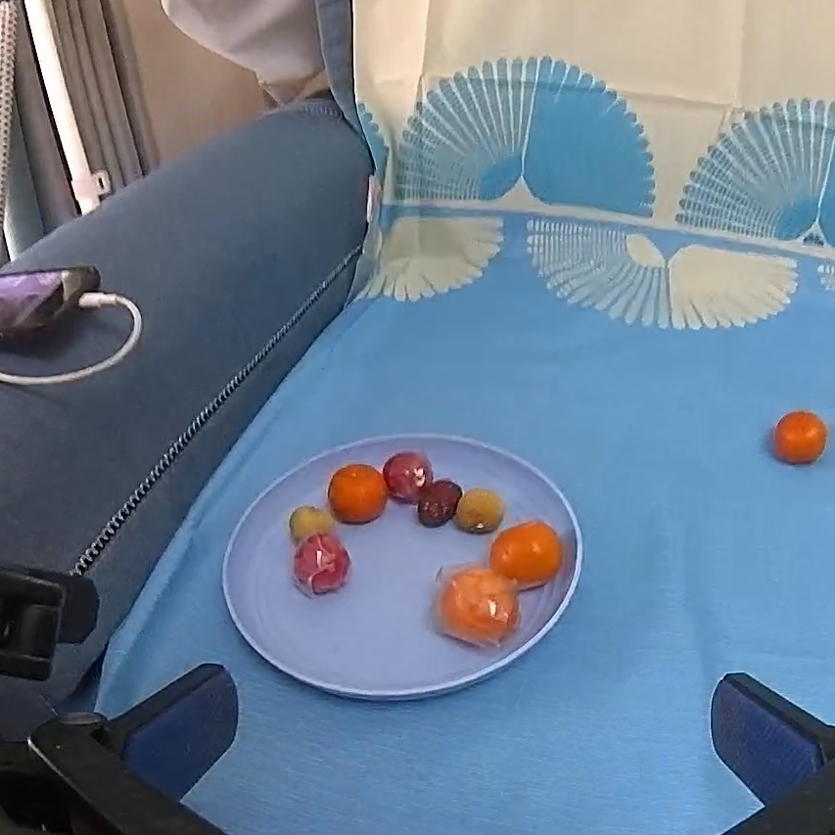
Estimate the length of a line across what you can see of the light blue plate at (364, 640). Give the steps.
Actual span ≈ 20.1 cm
Edge pixels: (223, 567), (579, 567)
Apparent span = 579 - 223 = 356 px
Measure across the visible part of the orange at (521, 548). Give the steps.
Actual span ≈ 3.8 cm
Edge pixels: (498, 534), (558, 570)
Apparent span = √((558 - 498)² + (570 - 534)²) = 70 px
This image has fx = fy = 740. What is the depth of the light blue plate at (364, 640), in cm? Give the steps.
Depth = focal length × actual span / apparent span = 740 × 20.1 / 356 = 41.8 cm
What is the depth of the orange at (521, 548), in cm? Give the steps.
Depth = focal length × actual span / apparent span = 740 × 3.8 / 70 = 40.2 cm
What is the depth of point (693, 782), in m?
0.315
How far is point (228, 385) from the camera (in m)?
0.514
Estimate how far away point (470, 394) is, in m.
0.562
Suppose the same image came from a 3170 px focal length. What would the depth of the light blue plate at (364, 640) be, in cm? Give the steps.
Depth = focal length × actual span / apparent span = 3170 × 20.1 / 356 = 179.0 cm
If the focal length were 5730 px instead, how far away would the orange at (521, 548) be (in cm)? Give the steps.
Depth = focal length × actual span / apparent span = 5730 × 3.8 / 70 = 311.1 cm
